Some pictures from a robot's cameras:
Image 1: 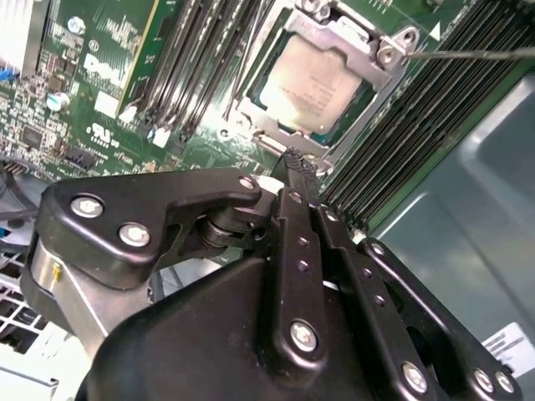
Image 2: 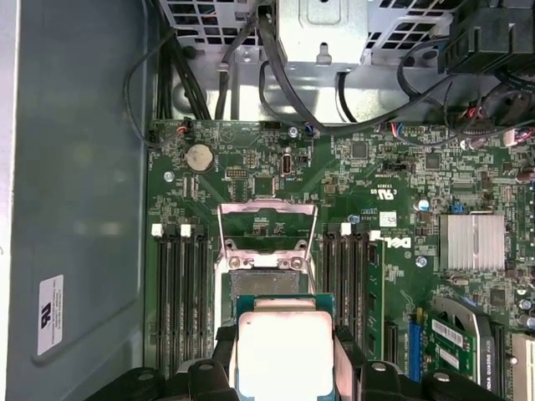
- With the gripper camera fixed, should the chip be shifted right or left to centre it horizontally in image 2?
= left
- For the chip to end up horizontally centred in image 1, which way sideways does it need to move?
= right
